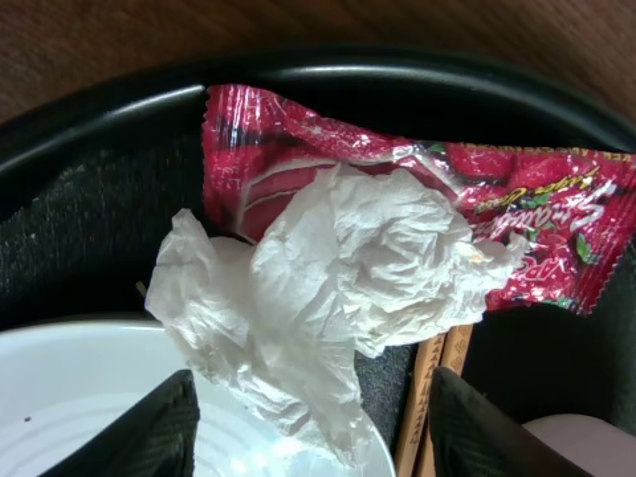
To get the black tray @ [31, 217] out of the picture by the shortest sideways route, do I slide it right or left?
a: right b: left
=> b: left
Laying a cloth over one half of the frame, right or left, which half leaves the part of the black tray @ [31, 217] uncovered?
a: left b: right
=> b: right
